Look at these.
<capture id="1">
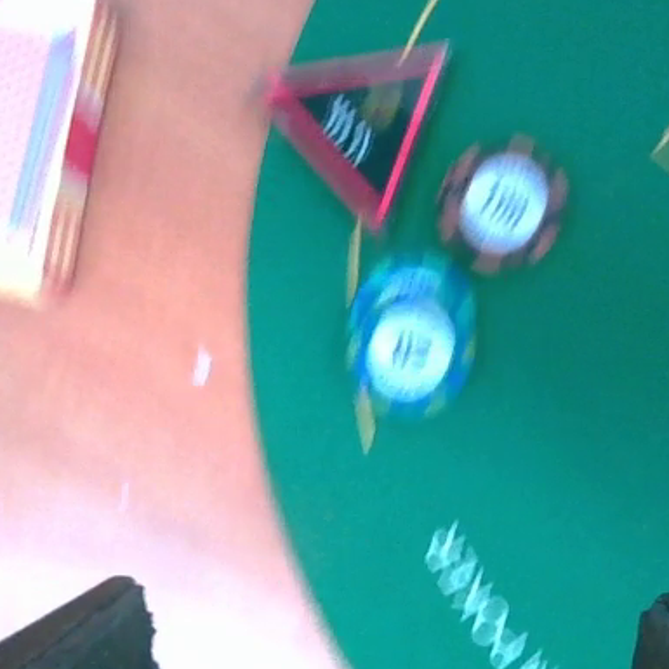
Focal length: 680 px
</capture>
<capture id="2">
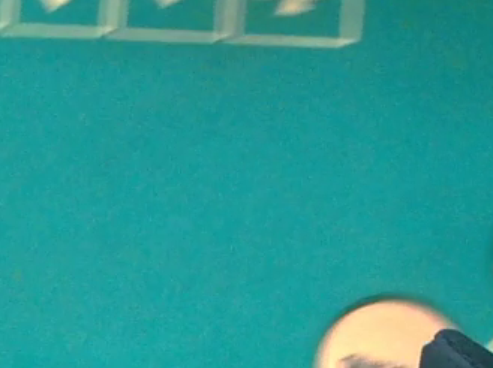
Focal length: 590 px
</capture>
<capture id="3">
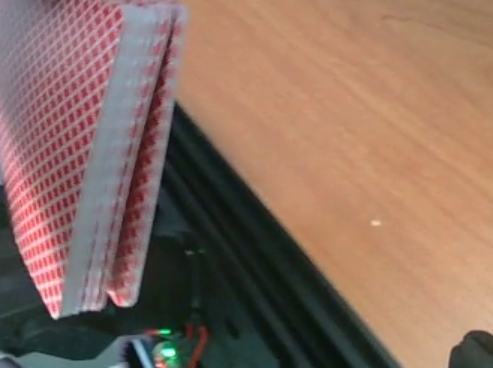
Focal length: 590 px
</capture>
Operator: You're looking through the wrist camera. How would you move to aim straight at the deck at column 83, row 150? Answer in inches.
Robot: left by 0.7 inches, up by 0.9 inches
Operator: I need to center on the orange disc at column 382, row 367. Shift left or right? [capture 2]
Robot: right
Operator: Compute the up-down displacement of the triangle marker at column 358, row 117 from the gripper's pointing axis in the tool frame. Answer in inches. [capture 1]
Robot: up by 2.1 inches
